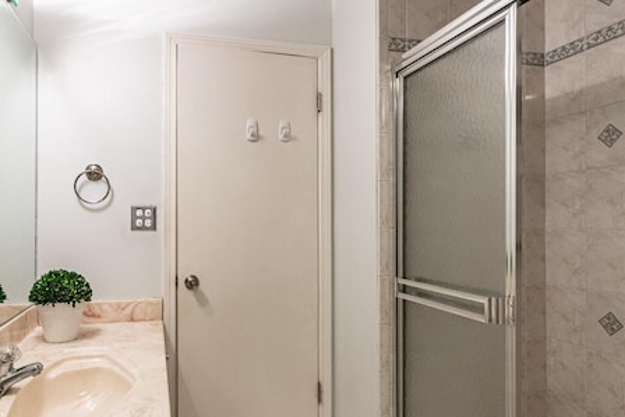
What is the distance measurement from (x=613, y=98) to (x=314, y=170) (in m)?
1.28

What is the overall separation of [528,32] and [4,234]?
242 cm

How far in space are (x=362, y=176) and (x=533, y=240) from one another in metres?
0.89

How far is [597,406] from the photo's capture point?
1880 millimetres

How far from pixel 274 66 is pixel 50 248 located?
4.42 ft

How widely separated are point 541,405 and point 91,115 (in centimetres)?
247

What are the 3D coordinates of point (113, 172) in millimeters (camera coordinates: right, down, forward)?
(-917, -166, 1956)

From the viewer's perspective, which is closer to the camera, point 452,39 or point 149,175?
point 452,39

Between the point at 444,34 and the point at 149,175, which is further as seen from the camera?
the point at 149,175

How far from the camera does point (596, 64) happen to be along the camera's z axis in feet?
6.41

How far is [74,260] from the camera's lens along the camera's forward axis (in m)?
1.88

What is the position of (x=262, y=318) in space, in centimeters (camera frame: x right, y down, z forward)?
(-25, 54, 213)

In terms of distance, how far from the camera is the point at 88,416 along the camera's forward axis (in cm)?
125

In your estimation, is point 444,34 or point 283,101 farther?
point 283,101

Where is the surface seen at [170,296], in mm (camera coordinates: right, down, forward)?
(-665, 411, 1992)

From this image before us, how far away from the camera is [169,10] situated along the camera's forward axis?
2.07 meters

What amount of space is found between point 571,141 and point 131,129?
198 cm

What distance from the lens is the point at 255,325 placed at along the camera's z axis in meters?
2.12

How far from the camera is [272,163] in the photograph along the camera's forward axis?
2169 millimetres

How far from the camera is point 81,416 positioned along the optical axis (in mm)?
1253

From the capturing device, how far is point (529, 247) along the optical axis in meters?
2.14
